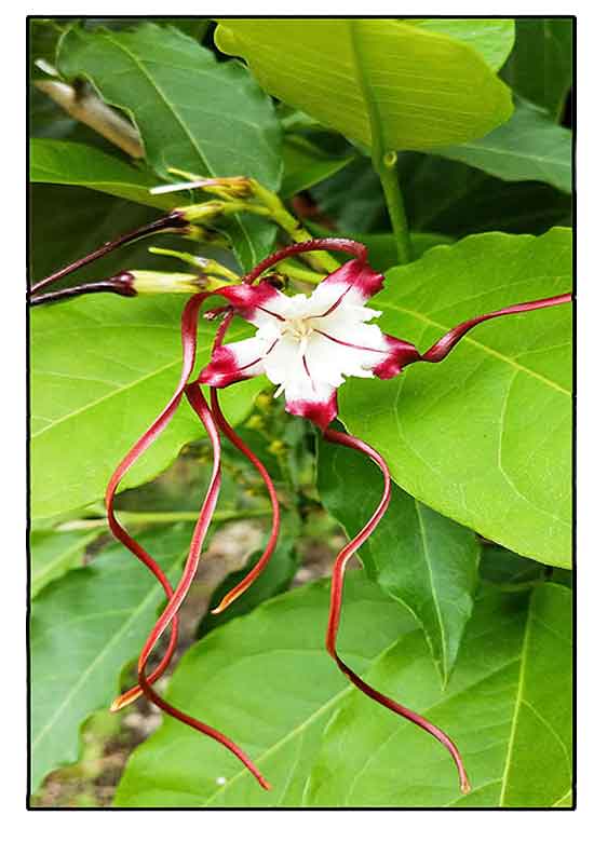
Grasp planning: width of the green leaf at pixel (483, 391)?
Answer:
Approximately 7.2 centimeters.
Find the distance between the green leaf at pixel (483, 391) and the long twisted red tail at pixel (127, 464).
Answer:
Approximately 8.5 centimeters.
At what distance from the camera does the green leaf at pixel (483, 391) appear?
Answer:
Approximately 38.2 centimeters.
